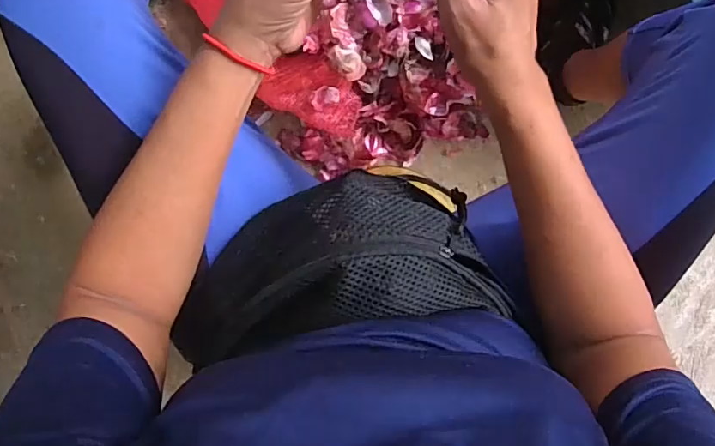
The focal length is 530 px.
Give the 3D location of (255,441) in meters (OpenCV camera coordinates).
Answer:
(-0.043, 0.095, 0.212)

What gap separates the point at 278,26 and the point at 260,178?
0.512 ft

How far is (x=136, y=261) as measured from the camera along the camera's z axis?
1.048 feet

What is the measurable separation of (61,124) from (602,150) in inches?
16.38

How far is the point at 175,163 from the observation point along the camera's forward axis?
12.31 inches

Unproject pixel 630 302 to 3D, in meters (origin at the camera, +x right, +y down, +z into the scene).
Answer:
(0.185, 0.058, 0.324)

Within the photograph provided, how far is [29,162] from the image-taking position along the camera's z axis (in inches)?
32.99

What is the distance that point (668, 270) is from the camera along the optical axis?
14.42 inches

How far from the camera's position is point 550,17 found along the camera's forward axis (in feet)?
2.252

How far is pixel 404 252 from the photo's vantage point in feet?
1.063

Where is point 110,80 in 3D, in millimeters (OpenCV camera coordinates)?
(-170, -94, 324)

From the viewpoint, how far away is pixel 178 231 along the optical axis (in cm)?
33.3

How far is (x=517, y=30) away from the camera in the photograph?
0.277 m

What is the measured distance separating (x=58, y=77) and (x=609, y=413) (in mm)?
411

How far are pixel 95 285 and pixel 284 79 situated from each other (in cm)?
45.5

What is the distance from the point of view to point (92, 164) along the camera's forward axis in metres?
0.359
